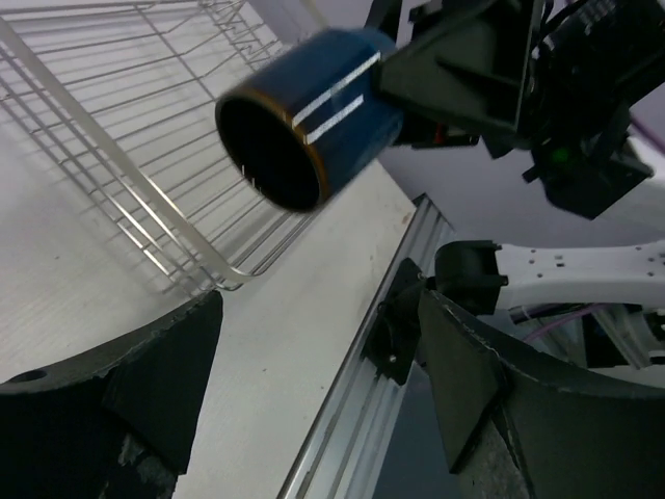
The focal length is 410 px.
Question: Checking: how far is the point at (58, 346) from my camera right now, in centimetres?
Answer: About 28.1 centimetres from the camera.

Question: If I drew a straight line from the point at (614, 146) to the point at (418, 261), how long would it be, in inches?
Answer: Around 15.4 inches.

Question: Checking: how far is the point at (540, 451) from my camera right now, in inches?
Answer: The point at (540, 451) sits about 2.6 inches away.

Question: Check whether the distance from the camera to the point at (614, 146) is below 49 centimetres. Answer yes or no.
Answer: yes

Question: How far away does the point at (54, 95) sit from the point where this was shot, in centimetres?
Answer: 24.9 centimetres.

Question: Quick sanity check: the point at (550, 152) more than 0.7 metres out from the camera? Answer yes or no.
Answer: no

